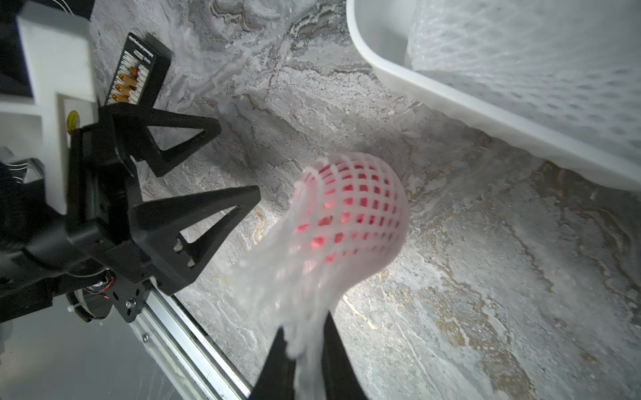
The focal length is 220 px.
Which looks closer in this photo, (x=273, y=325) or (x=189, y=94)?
(x=273, y=325)

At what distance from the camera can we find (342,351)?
2.73 inches

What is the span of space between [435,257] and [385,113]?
0.128 metres

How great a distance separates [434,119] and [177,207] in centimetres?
21.0

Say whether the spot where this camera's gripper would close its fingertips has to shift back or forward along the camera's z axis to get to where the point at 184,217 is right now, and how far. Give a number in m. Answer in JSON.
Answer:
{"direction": "forward", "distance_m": 0.051}

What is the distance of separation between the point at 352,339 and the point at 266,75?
0.272 meters

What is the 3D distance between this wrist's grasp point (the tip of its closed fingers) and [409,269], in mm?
137

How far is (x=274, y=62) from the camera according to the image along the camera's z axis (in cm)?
24.6

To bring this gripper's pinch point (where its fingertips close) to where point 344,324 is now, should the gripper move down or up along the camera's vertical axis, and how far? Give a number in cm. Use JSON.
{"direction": "down", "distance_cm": 6.8}

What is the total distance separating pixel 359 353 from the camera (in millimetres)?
216

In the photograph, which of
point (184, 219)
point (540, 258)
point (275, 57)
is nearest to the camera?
point (184, 219)

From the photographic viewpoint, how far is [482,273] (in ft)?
0.595

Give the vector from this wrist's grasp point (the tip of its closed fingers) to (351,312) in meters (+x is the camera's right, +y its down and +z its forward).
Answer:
(0.039, 0.056, 0.123)

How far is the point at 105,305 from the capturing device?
33.3 cm

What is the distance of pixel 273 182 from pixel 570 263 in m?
0.252

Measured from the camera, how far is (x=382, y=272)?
208 millimetres

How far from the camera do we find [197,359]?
0.935ft

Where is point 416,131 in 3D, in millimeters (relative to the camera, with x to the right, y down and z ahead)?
(93, -53, 198)

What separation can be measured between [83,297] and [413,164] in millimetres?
484

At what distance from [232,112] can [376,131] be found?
16.8 centimetres

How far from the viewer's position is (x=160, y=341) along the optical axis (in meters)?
0.307

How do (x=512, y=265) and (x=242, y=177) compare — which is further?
(x=242, y=177)

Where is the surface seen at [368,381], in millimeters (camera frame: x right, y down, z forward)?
(55, 165, 213)

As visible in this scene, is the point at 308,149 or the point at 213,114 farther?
the point at 213,114

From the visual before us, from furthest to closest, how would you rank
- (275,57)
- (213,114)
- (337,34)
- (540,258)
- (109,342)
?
(109,342)
(213,114)
(275,57)
(337,34)
(540,258)

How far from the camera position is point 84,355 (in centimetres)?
36.5

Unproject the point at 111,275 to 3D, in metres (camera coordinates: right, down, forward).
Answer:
(-0.287, 0.108, 0.324)
